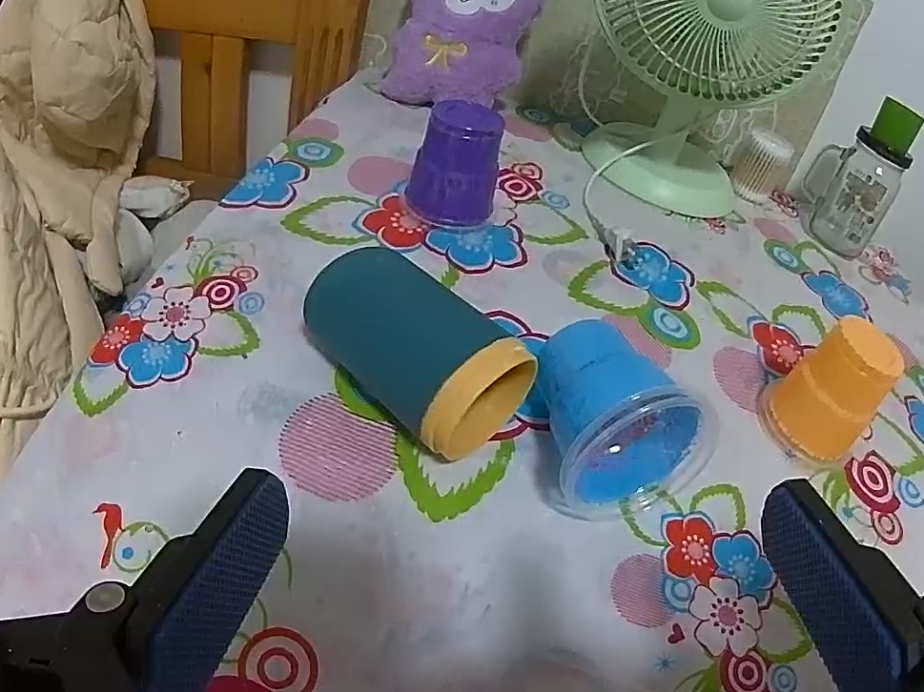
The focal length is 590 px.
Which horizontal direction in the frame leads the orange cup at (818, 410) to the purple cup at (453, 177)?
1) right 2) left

2)

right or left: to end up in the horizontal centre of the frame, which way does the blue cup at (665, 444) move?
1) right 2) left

2)

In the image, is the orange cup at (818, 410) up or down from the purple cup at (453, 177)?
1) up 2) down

2)

